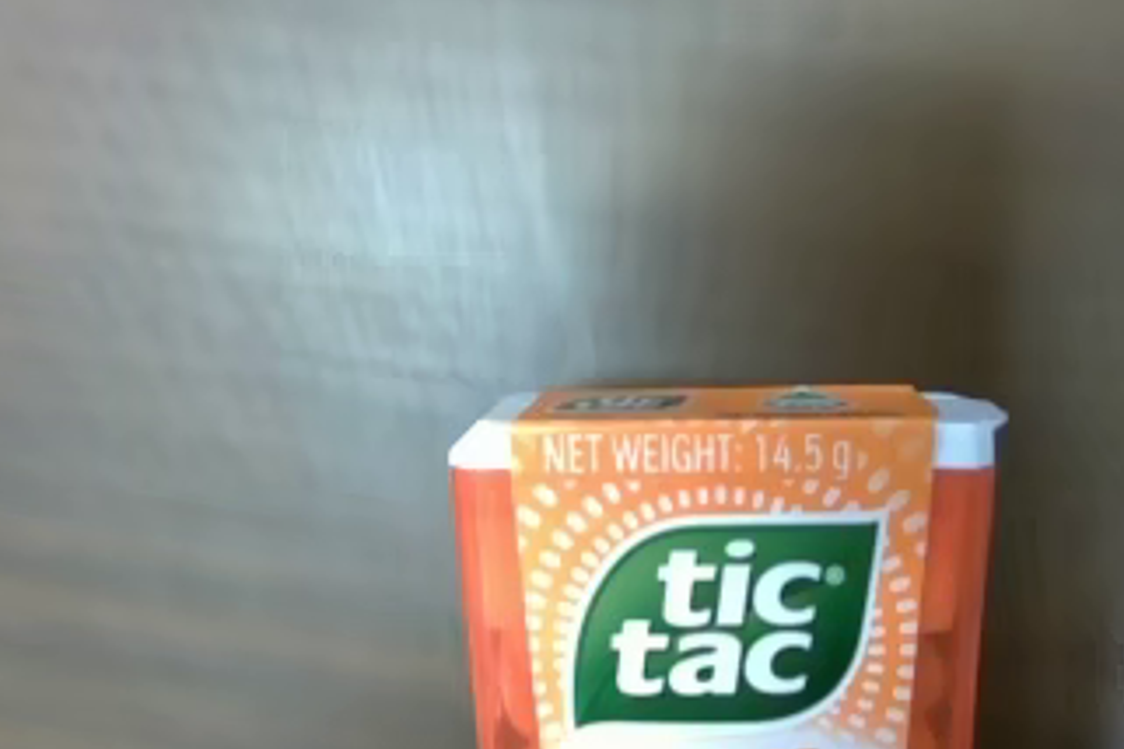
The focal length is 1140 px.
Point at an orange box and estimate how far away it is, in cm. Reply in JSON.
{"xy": [723, 537], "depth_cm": 7.4}
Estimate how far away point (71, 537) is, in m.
0.102
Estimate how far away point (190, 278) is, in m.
0.098
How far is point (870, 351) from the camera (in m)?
0.099
